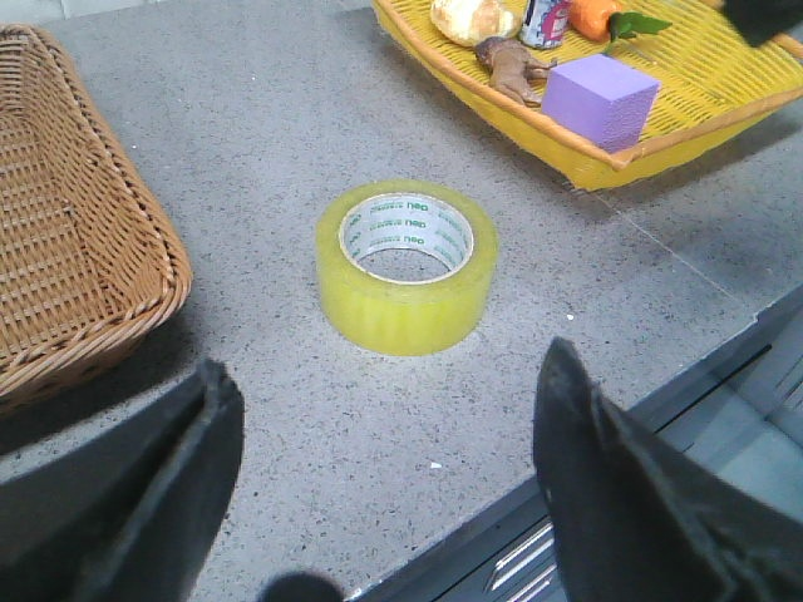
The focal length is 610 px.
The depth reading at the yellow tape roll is 34.6 cm.
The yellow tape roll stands 4.7 cm high.
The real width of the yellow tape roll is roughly 10.3 cm.
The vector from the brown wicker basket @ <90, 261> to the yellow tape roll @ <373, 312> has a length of 18.3 cm.
